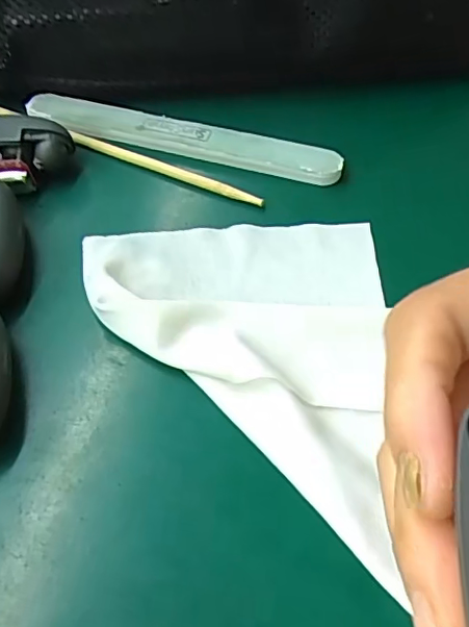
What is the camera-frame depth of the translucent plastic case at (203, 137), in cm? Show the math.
Edge pixels: (27, 103), (341, 171)
Real size parallel to the image plane ≈ 16.8 cm
Size in pixels = sqrt((341 - 27)^2 + (171 - 103)^2) = 321 px
Focal length ≈ 590 px
Depth = focal length * real size / size in pixels = 590 * 16.8 / 321 = 30.9 cm
